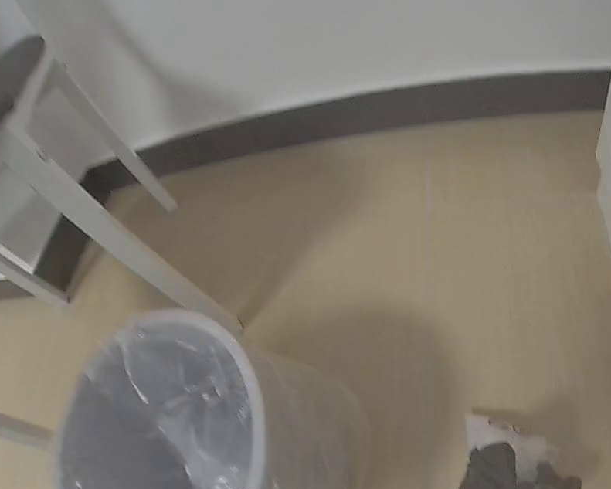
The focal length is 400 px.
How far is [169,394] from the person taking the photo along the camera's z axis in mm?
359

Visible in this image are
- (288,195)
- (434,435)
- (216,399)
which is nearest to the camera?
(216,399)

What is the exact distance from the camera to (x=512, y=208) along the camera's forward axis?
21.26 inches

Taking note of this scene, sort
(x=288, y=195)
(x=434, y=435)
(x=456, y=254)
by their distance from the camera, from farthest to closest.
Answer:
(x=288, y=195)
(x=456, y=254)
(x=434, y=435)

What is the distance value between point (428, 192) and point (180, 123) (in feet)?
1.74

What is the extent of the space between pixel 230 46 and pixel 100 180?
21.21 inches

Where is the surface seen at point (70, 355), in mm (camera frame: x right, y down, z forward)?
(-485, 204, 772)

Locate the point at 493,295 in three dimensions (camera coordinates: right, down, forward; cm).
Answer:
(24.4, 6.4, 47.7)

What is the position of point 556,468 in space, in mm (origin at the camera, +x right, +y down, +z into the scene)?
(261, 245, 329)

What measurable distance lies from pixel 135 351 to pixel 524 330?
1.410 feet

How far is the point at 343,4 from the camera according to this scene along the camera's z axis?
1.867 ft

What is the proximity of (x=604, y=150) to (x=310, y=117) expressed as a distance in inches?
20.54

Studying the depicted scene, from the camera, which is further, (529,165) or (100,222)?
(529,165)

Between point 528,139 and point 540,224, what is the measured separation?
0.19m

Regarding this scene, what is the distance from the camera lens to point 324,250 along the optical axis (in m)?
0.64

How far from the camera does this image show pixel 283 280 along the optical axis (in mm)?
640

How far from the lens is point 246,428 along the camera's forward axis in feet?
0.91

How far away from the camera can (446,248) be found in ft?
1.80

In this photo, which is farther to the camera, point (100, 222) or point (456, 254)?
point (456, 254)

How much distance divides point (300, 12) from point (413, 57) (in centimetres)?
19.2

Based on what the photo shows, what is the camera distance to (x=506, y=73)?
58.4 centimetres

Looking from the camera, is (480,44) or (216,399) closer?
(216,399)

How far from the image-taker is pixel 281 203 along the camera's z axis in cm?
74.5
